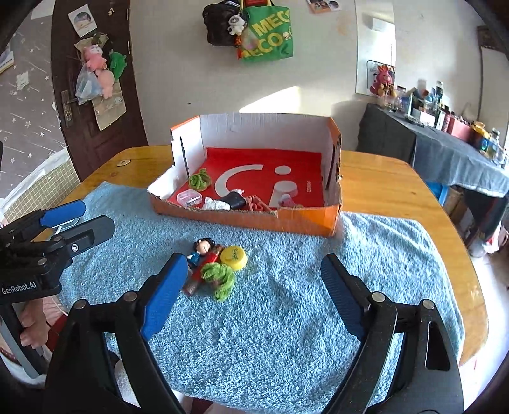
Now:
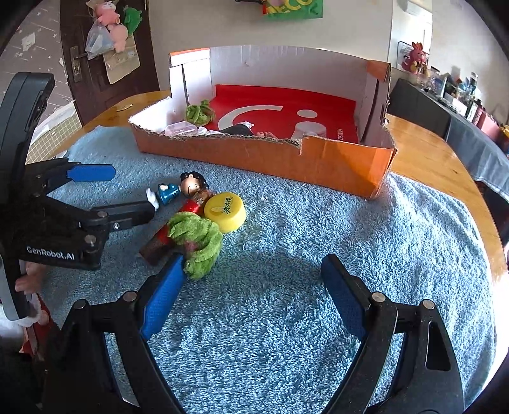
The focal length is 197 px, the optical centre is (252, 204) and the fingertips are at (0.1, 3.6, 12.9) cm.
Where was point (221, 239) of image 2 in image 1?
[234, 276]
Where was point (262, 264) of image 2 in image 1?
[261, 287]
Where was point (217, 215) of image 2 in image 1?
[230, 261]
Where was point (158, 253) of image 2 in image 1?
[194, 288]
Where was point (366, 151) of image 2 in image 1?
[319, 211]
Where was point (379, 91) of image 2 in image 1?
[335, 152]
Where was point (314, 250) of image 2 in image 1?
[291, 275]
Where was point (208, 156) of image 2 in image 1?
[214, 218]
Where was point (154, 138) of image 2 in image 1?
[171, 207]
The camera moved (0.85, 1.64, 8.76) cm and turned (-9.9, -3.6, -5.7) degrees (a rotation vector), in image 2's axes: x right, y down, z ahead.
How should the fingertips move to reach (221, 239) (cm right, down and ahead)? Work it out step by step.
In image 1: (234, 276)
Lens distortion: too large to triangulate
Depth: about 12.3 cm
Right of the camera = (x - centre x) * depth / focal length = (221 - 252) * 12.3 / 197 = -1.9 cm
Down from the camera = (y - centre y) * depth / focal length = (239 - 204) * 12.3 / 197 = 2.2 cm
Offset = (right, down, depth) - fingertips = (-1.9, 2.2, 12.3) - (0.1, 3.6, 12.9) = (-2.0, -1.4, -0.6) cm
Would closing now pinch that exact spot? maybe
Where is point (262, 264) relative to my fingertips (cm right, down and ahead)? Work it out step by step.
In image 1: (261, 287)
Lens distortion: too large to triangulate
Depth: about 12.2 cm
Right of the camera = (x - centre x) * depth / focal length = (262 - 252) * 12.2 / 197 = 0.6 cm
Down from the camera = (y - centre y) * depth / focal length = (264 - 204) * 12.2 / 197 = 3.7 cm
Offset = (right, down, depth) - fingertips = (0.6, 3.7, 12.2) - (0.1, 3.6, 12.9) = (0.5, 0.1, -0.7) cm
Would closing now pinch that exact spot? yes
